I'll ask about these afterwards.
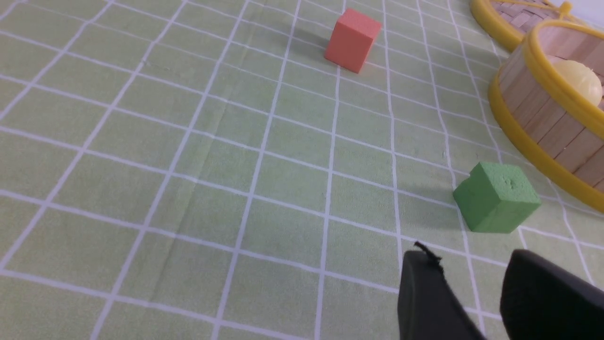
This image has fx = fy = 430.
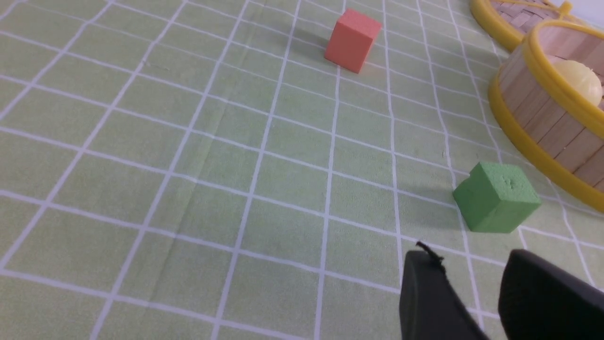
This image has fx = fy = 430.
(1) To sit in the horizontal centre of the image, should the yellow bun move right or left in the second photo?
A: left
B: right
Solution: A: left
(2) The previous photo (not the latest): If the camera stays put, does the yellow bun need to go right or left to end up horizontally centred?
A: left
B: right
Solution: A: left
